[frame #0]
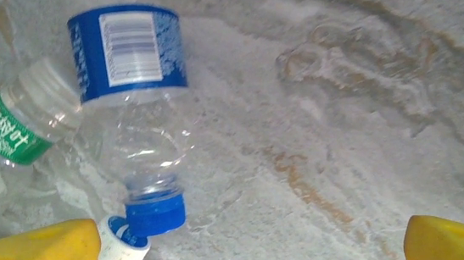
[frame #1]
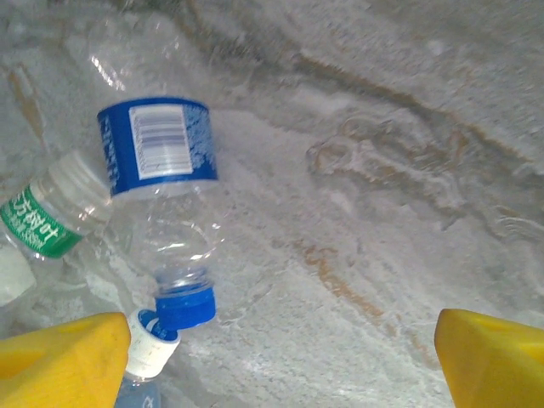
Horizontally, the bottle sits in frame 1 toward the left.
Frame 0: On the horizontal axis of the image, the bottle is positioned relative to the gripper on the left.
